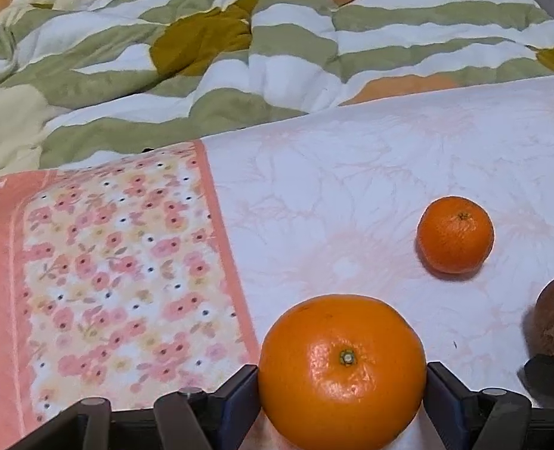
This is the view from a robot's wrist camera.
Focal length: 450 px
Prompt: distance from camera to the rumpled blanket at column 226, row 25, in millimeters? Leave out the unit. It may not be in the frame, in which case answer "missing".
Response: 597

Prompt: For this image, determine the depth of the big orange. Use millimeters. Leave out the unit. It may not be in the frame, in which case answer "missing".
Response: 125

